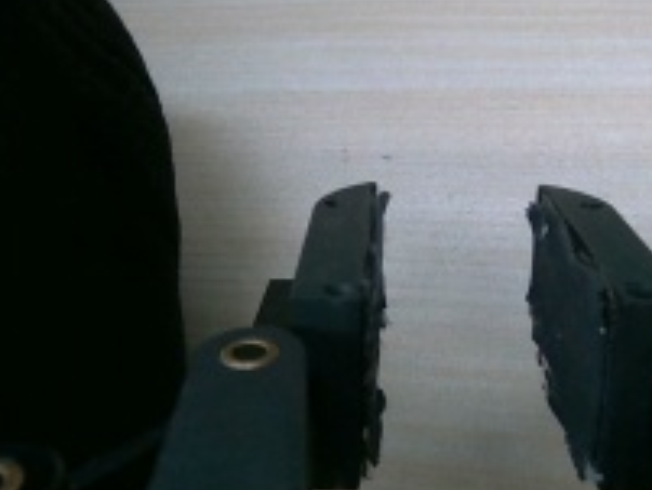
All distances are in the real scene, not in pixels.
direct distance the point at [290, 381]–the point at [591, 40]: 13 centimeters.
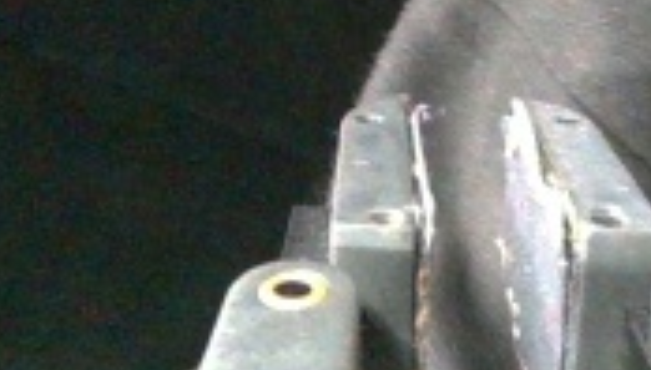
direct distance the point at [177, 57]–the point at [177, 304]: 40 centimeters.
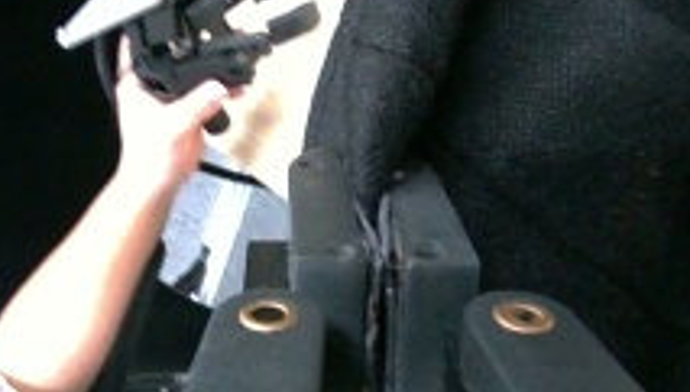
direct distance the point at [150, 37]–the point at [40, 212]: 100 centimeters.
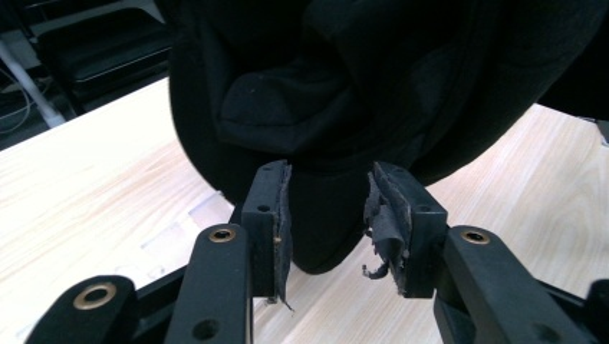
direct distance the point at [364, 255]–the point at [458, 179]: 15 centimeters.
